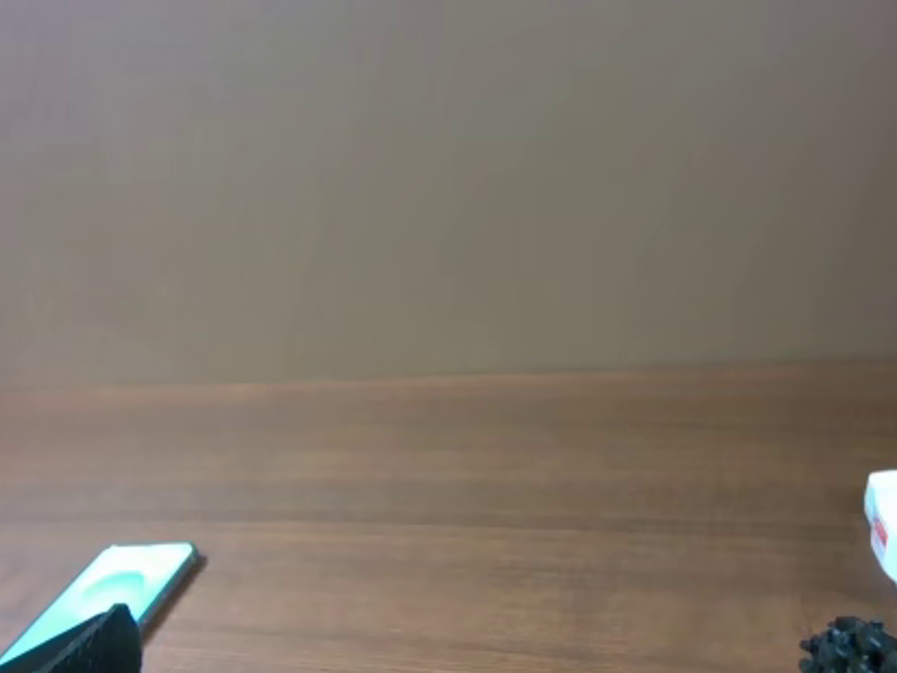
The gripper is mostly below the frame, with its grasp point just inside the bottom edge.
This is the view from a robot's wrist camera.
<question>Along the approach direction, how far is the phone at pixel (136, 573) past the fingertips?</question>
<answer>26.3 centimetres.</answer>
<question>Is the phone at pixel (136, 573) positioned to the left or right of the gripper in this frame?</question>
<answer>Left.</answer>
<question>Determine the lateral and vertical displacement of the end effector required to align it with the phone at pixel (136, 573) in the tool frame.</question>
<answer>Left: 20.8 centimetres; down: 20.3 centimetres.</answer>
